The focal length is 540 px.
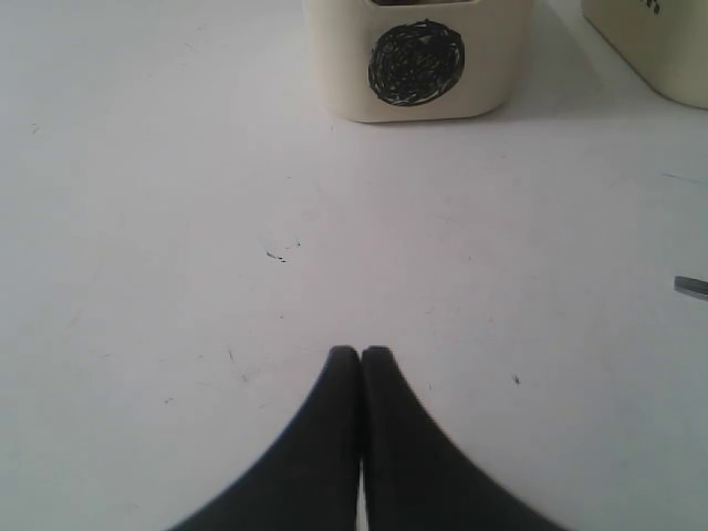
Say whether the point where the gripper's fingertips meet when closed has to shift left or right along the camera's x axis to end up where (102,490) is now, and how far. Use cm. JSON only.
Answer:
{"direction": "left", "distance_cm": 10.4}

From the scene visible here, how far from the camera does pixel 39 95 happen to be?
1.586ft

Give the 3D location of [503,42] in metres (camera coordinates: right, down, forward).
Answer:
(0.106, -0.138, 0.383)

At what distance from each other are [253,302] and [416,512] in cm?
24.4

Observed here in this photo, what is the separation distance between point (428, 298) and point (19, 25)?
0.576 metres

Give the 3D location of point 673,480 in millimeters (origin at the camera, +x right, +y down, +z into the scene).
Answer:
(129, 96, 220)

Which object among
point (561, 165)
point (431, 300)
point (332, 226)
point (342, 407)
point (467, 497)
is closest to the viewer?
point (467, 497)

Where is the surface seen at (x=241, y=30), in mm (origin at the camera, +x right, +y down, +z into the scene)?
(-115, -219, 571)

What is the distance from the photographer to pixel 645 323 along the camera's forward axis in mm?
278

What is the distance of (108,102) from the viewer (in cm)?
47.1

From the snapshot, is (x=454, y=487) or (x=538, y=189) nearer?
(x=454, y=487)

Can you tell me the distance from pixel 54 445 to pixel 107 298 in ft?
0.281

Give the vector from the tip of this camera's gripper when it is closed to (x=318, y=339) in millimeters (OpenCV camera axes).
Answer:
(-19, 18, 158)

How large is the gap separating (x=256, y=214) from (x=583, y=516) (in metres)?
0.242

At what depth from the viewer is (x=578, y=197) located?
355 mm

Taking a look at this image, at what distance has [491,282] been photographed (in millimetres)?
302

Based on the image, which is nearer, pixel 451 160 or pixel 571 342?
pixel 571 342

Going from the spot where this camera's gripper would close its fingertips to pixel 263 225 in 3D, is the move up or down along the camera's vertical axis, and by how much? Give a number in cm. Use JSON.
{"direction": "up", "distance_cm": 4.2}

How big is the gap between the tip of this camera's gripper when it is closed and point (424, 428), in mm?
37

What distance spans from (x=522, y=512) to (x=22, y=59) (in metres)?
0.623

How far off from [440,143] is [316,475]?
35.9 centimetres

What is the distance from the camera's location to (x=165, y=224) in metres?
0.350

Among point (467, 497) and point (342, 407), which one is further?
point (342, 407)

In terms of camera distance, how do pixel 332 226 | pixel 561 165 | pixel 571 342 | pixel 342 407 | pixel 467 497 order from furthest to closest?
pixel 561 165 → pixel 332 226 → pixel 571 342 → pixel 342 407 → pixel 467 497

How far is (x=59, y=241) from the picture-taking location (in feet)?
1.120

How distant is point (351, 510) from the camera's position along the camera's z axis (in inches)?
2.57

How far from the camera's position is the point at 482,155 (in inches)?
15.46
